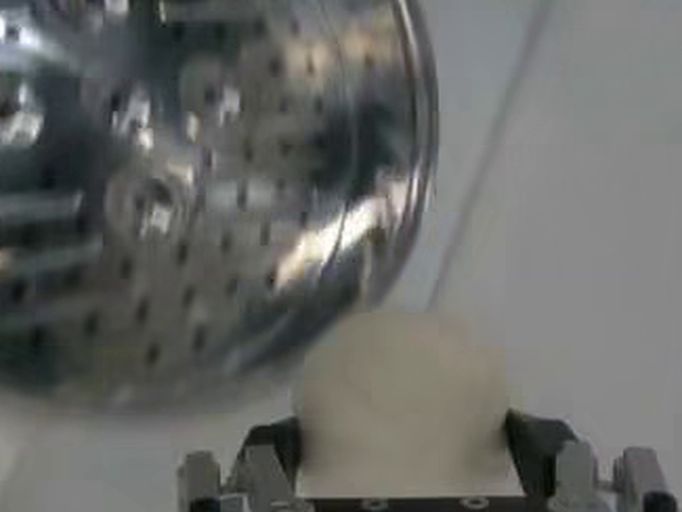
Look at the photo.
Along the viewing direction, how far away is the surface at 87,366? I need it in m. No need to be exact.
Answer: 0.33 meters
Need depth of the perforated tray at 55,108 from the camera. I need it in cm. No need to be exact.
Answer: 34 centimeters
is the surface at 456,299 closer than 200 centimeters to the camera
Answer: yes
